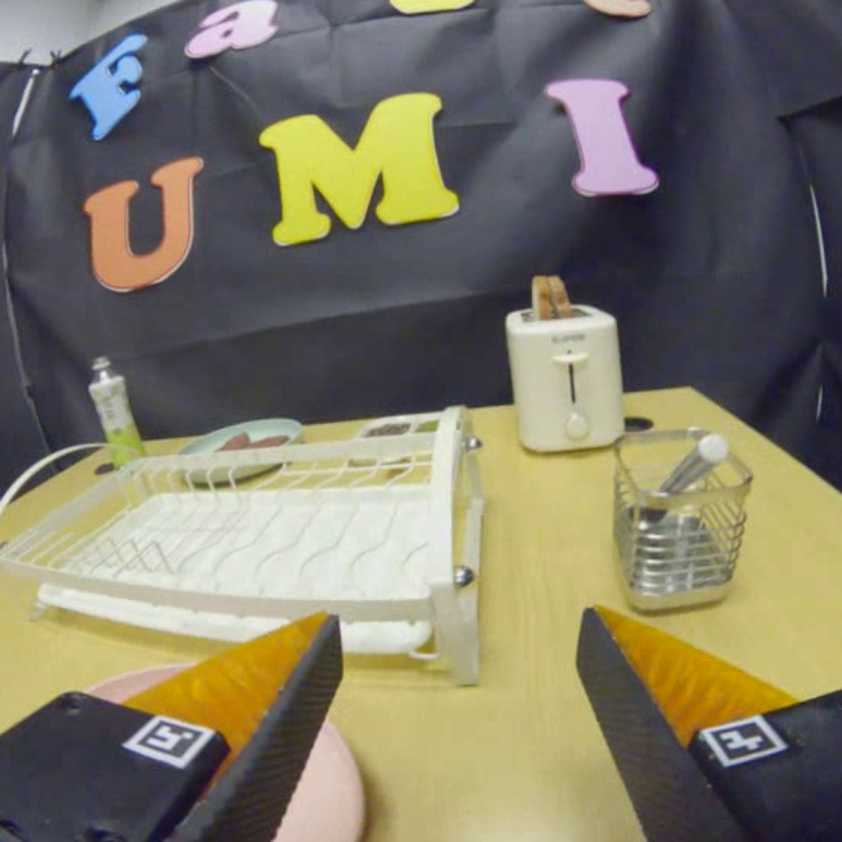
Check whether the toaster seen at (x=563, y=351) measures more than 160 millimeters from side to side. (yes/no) no
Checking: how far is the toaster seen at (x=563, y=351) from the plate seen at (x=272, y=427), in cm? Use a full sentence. The 3D distance between the toaster seen at (x=563, y=351) and the plate seen at (x=272, y=427) comes to 54.1 centimeters.
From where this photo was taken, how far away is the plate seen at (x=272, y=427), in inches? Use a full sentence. The plate seen at (x=272, y=427) is at a depth of 32.0 inches.
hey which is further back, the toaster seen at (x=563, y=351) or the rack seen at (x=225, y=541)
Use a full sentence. Ranking the toaster seen at (x=563, y=351) and the rack seen at (x=225, y=541) by depth, the farther comes out as the toaster.
